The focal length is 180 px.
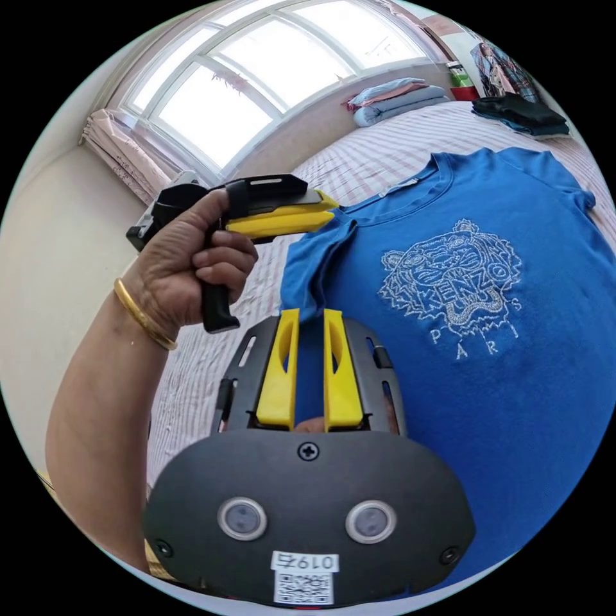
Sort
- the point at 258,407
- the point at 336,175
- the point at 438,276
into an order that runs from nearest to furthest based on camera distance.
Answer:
the point at 258,407, the point at 438,276, the point at 336,175

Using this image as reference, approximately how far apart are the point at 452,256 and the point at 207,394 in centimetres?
58.4

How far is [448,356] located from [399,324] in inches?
2.53

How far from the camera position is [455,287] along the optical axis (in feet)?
0.521

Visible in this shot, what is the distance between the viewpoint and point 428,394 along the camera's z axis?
133 mm

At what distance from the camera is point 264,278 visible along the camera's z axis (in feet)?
1.734

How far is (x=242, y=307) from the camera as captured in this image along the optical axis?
1.727ft

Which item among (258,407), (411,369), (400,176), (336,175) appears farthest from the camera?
(336,175)

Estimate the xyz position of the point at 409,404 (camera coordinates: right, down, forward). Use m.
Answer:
(0.092, 0.087, 0.141)

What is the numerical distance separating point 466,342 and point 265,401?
0.586ft

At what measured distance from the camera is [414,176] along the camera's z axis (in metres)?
0.303

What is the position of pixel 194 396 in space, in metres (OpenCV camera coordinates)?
(-0.359, 0.259, 0.449)

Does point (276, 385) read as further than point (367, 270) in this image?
No

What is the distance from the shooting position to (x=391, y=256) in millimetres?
241

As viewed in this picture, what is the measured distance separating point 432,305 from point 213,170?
296.9cm

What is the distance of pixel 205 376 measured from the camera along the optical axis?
45.7 centimetres

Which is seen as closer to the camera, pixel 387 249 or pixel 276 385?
pixel 276 385

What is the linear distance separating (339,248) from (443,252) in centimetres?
19.2

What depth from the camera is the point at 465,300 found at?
0.481ft

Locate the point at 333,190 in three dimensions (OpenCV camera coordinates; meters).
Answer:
(0.081, -0.420, 0.535)

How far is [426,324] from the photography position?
16.5 centimetres

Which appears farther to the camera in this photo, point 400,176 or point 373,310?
point 400,176

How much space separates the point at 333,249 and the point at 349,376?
10.86 inches
